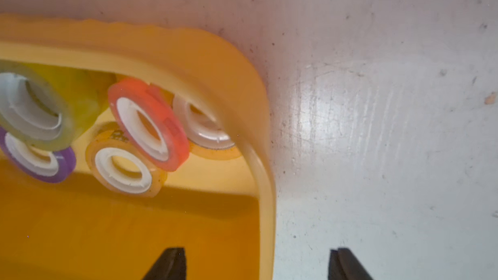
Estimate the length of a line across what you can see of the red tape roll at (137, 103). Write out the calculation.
Actual span ≈ 5.1 cm
Edge pixels: (122, 80), (177, 168)
Span in the image = √((177 - 122)² + (168 - 80)²) = 104 px
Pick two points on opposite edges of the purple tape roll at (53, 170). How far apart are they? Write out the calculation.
Actual span ≈ 5.9 cm
Edge pixels: (0, 147), (73, 169)
Span in the image = √((73 - 0)² + (169 - 147)²) = 76 px
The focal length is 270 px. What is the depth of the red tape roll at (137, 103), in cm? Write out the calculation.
Depth = focal length · actual span / span in the image = 270 · 5.1 / 104 = 13.2 cm
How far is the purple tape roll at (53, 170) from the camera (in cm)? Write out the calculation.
Depth = focal length · actual span / span in the image = 270 · 5.9 / 76 = 21.0 cm
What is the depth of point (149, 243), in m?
0.196
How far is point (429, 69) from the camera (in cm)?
12.6
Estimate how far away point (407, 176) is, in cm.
15.8
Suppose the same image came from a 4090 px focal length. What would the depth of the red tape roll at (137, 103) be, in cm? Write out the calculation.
Depth = focal length · actual span / span in the image = 4090 · 5.1 / 104 = 200.6 cm
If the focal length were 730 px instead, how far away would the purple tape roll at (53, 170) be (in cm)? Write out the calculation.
Depth = focal length · actual span / span in the image = 730 · 5.9 / 76 = 56.7 cm
